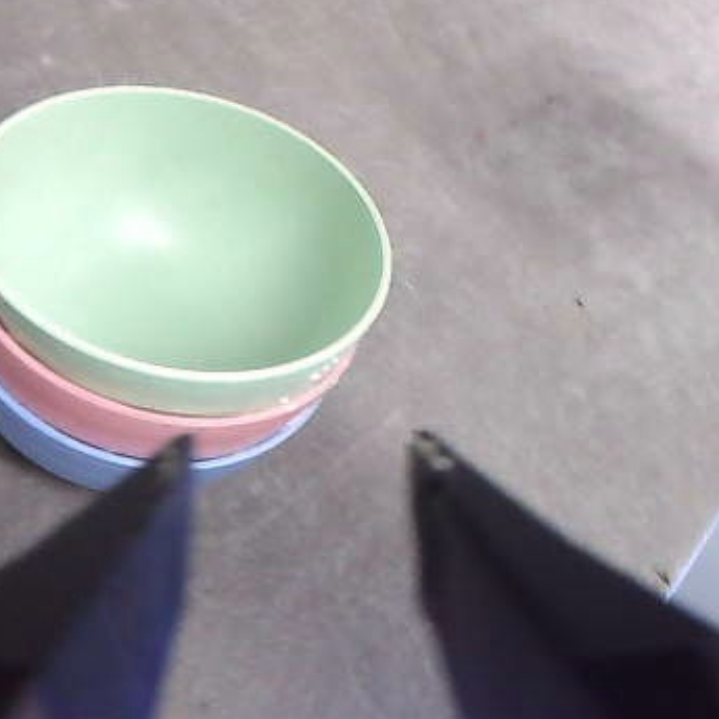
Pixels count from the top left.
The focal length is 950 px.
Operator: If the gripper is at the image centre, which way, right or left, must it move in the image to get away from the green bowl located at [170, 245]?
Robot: right
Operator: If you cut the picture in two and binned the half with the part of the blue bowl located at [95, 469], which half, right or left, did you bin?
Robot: left
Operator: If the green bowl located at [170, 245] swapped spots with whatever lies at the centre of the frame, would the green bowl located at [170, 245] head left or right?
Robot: right
